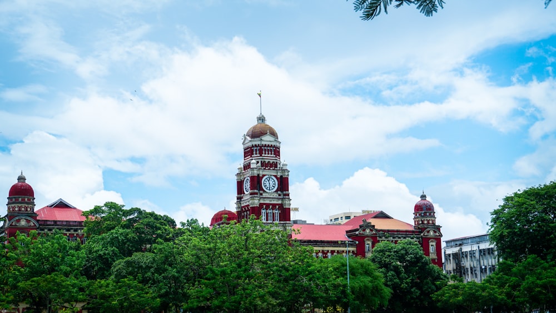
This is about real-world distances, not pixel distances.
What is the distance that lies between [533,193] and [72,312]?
49.6 m

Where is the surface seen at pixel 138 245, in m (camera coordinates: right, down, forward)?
(-16.55, 10.57, 77.19)

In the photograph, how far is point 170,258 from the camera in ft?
212

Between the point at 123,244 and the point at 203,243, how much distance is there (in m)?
18.3

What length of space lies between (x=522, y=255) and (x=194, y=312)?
36073mm

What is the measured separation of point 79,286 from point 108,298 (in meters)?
2.95

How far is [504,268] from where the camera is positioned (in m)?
69.2

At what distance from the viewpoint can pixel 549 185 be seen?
71.4 m

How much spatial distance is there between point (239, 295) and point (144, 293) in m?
12.3

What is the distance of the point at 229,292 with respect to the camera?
56.5 meters

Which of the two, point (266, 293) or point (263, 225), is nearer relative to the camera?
point (266, 293)

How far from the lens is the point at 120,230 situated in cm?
7612

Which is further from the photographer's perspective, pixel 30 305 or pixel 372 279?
pixel 372 279

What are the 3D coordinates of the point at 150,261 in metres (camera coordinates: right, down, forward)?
(-12.86, 10.64, 65.75)

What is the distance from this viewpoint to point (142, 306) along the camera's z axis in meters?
59.8

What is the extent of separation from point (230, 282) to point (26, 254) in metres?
21.7

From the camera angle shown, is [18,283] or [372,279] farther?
[372,279]

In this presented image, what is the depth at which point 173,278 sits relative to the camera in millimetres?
62875

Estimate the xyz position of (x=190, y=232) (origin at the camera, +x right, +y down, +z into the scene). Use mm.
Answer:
(-9810, 8533, 72750)

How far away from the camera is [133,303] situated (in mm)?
59531

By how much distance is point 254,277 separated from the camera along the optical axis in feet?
188
